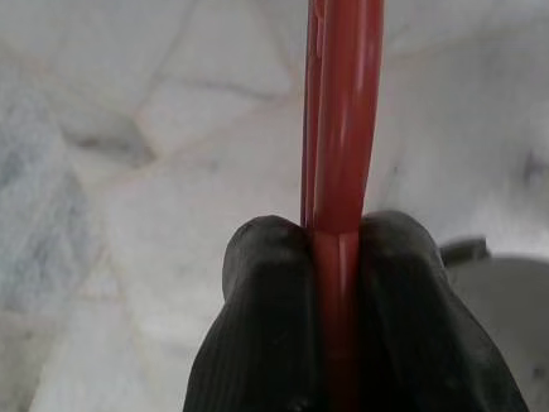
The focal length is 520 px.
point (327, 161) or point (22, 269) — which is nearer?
point (327, 161)

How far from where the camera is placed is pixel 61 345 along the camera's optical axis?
681 millimetres

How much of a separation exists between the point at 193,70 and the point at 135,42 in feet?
0.262

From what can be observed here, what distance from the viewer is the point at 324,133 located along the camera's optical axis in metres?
0.074

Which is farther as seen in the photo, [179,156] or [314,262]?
[179,156]

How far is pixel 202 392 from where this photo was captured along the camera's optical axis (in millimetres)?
61

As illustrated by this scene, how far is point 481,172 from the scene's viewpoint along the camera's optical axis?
59.7cm

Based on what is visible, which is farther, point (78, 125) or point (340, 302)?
point (78, 125)

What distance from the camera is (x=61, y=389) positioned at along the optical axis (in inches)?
27.02

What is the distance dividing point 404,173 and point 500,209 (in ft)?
0.402

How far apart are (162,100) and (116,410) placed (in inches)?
16.10

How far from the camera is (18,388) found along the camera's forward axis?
2.270 ft

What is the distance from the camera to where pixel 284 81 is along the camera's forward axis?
0.615 meters

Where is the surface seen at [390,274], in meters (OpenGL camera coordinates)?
(0.016, -0.009, -0.069)

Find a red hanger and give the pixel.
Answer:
(346, 54)

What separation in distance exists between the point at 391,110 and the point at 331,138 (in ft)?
1.811

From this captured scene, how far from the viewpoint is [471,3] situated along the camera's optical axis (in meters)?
0.578

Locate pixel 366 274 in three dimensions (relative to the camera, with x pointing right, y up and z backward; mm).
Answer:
(13, -10, -72)
